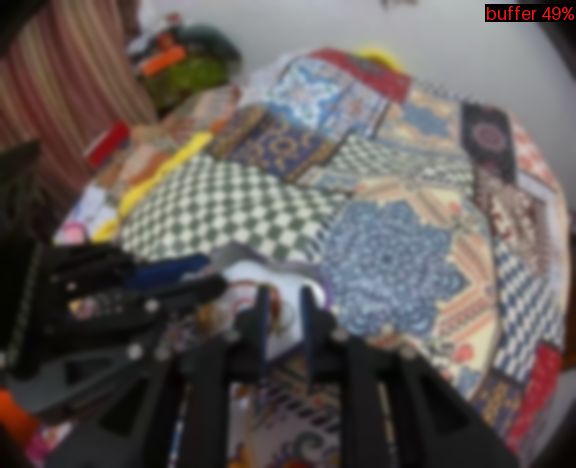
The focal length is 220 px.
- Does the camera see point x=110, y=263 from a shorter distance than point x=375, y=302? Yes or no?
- Yes
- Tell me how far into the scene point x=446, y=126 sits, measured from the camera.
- 337 mm
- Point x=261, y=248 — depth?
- 199 mm
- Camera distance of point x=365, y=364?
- 62 mm
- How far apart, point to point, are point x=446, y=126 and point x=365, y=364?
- 516 mm
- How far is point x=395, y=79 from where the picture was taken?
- 396 mm
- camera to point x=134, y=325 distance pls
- 79 mm
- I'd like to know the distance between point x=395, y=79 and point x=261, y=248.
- 545 mm
